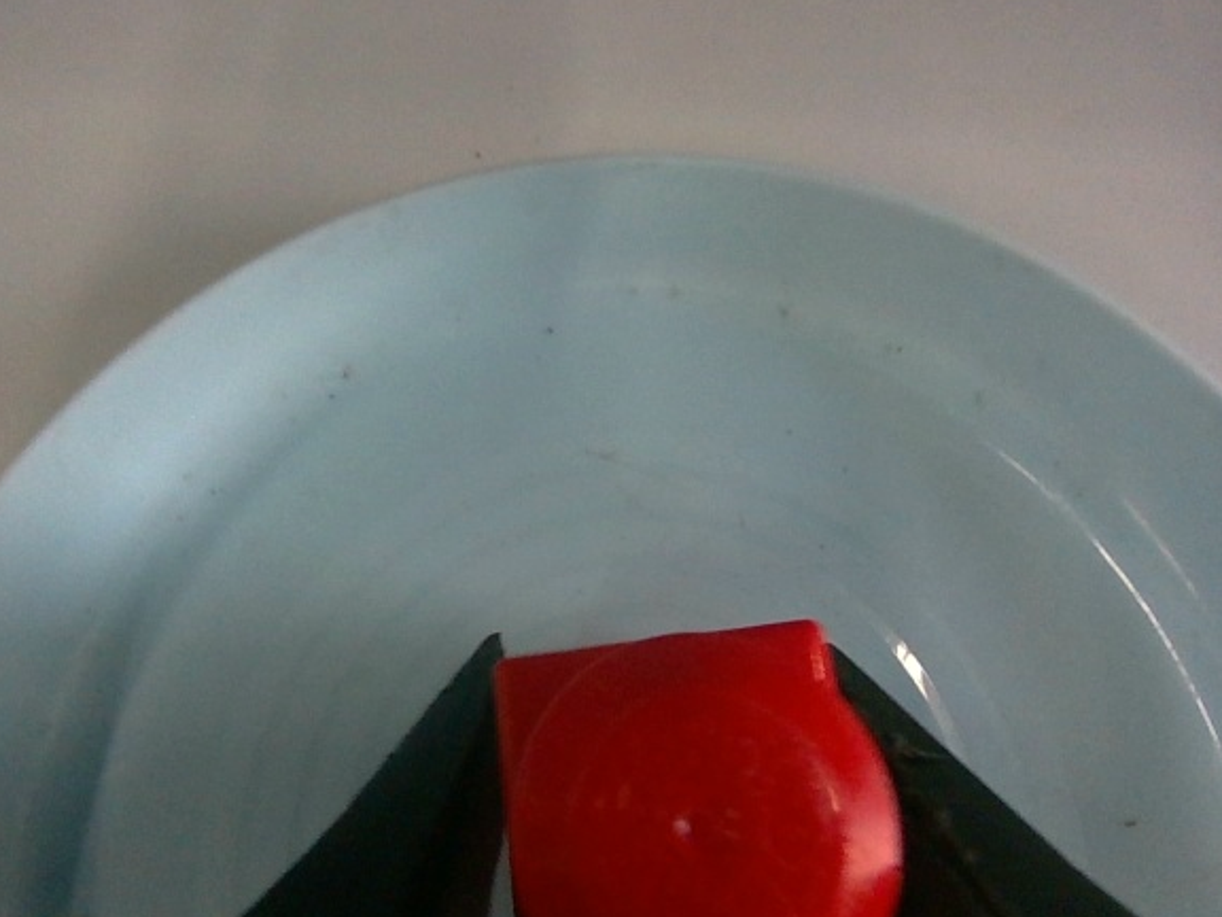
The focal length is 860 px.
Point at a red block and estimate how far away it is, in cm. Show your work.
Pixel: (703, 809)
Endpoints: (507, 821), (891, 787)
Size in the image = sqrt((891 - 507)**2 + (821 - 787)**2) = 386 px
Actual size ~ 3.0 cm
Distance from the camera = focal length * actual size / size in the image = 860 * 3.0 / 386 = 6.7 cm
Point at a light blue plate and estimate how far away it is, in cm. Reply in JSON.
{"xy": [595, 400], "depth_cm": 12.4}
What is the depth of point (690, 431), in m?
0.122
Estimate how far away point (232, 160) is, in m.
0.148
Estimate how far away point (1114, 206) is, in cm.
13.8
